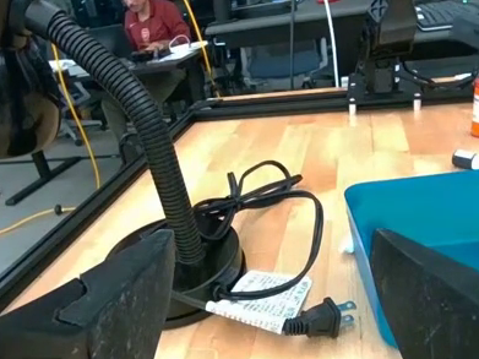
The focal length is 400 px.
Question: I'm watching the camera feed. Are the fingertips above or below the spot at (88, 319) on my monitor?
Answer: above

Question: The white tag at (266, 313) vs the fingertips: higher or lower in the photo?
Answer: lower

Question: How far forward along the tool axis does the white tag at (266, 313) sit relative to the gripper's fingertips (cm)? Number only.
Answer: 13.4

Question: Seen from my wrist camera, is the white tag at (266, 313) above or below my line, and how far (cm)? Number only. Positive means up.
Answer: -12.9

